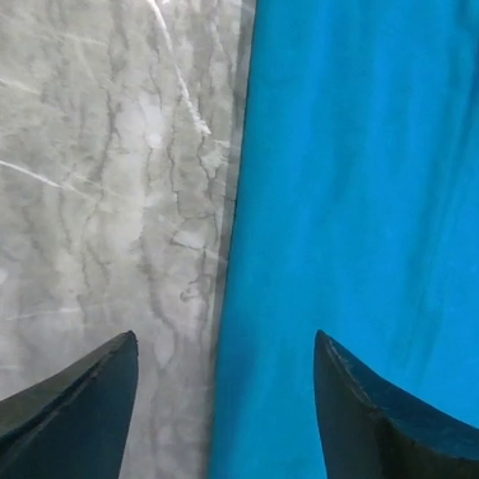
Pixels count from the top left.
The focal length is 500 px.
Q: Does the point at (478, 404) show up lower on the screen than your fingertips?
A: yes
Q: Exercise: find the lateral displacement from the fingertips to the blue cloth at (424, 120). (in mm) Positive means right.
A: 72
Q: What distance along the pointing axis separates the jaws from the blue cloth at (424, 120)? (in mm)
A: 82
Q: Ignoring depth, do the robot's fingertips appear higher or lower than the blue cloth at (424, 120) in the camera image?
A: lower
